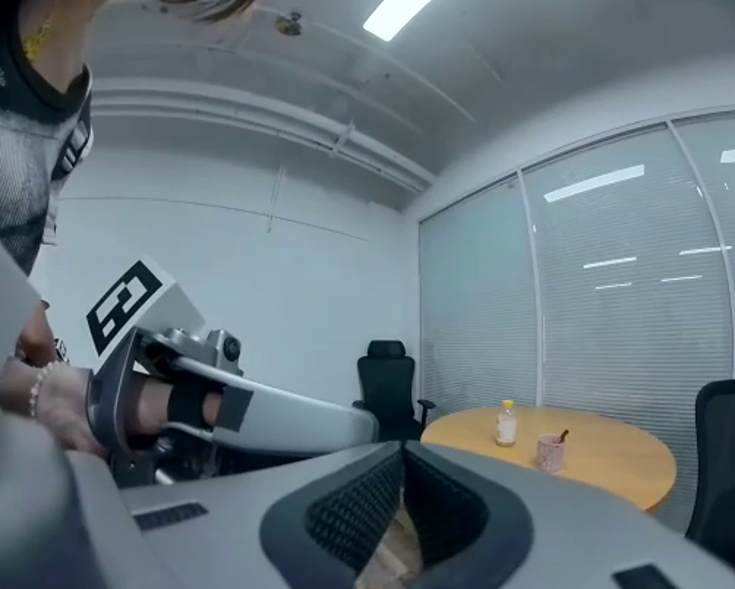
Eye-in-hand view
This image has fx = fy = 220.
Q: If you measured straight from the spot at x=390, y=419 to the pen holder @ x=551, y=453 with a ruler, what would you get? Not visible? Then just say unknown.
A: 5.0 feet.
Q: how far away is the spot at x=249, y=324 from the camera in this shot
A: 5.3 feet.
Q: What's the depth of the spot at x=596, y=309 in this frame?
A: 2.7 feet.
